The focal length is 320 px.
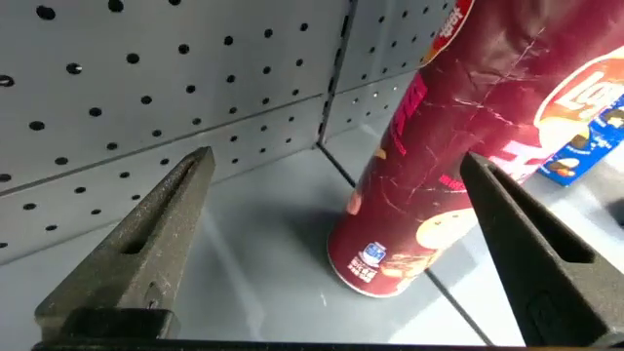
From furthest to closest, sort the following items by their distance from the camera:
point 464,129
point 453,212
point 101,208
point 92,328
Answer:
point 101,208 > point 453,212 > point 464,129 > point 92,328

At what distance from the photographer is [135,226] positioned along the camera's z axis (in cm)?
8.7

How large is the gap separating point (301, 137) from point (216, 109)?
0.096m

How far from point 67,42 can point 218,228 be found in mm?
138

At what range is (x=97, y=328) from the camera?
6.4cm

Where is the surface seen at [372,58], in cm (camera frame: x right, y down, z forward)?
(5.4, -10.0, 27.1)

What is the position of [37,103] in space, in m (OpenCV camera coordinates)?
(-0.119, -0.034, 0.148)

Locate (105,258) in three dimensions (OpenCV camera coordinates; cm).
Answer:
(-4.6, 1.8, 7.7)

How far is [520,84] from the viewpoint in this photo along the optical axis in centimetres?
10.4

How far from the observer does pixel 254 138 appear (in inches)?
10.09

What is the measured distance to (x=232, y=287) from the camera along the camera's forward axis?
0.696 feet

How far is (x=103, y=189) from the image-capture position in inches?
8.05

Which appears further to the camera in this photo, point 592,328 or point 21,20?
point 21,20

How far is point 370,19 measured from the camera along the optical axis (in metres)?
0.237

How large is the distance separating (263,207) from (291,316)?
8.3 centimetres

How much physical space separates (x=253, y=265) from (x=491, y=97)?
17.2 cm

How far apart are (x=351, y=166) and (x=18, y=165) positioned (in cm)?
22.4

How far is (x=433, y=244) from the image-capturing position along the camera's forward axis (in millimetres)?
169

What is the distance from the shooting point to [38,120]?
154mm

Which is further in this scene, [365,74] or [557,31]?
[365,74]

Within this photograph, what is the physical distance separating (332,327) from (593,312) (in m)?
0.159

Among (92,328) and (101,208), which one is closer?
(92,328)

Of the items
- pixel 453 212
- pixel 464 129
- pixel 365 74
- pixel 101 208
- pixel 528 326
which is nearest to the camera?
pixel 528 326
